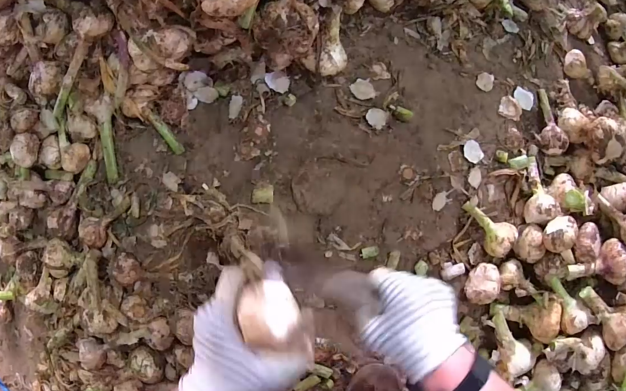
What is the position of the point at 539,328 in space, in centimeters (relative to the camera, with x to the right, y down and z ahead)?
(30.7, 15.8, 36.8)

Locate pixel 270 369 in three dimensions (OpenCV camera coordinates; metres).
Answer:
(-0.027, 0.121, 0.221)

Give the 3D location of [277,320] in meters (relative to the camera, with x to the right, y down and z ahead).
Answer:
(-0.023, 0.085, 0.229)

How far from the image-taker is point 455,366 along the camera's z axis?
0.28 meters

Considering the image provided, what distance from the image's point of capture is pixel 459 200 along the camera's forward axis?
0.43 meters

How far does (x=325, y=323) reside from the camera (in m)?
0.44

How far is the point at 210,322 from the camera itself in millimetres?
233

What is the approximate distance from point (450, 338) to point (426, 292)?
0.06m

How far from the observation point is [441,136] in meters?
0.45

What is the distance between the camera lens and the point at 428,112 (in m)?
0.44

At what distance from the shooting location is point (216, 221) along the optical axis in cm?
41.6

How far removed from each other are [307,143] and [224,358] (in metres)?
0.28

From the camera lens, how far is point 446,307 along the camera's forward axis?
1.031 ft

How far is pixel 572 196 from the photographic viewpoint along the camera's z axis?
0.36 m

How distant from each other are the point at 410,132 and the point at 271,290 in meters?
0.30

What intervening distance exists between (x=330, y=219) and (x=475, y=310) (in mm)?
252
